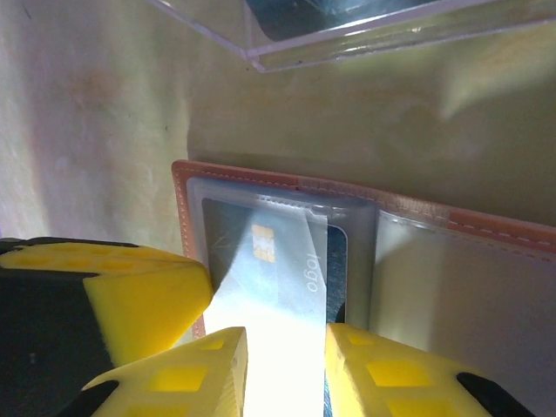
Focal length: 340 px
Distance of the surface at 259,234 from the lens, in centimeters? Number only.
10
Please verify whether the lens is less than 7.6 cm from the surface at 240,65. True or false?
False.
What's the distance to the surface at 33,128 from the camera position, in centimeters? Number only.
24
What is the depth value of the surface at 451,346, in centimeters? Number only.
9
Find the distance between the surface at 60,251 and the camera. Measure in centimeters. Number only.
12
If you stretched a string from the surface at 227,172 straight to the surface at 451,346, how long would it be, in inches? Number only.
3
